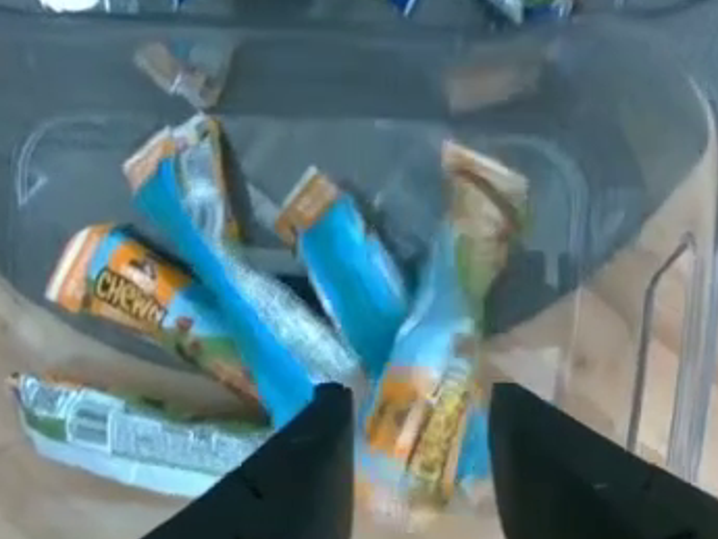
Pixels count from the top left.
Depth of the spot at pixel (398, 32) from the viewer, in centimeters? 25.3 cm
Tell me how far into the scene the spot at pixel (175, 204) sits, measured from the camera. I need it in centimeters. 25.9 cm
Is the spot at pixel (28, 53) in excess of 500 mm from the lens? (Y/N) N
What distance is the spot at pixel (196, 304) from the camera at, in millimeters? 251 mm
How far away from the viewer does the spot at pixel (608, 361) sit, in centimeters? 25.0 cm
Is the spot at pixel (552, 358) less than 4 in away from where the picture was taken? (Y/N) N
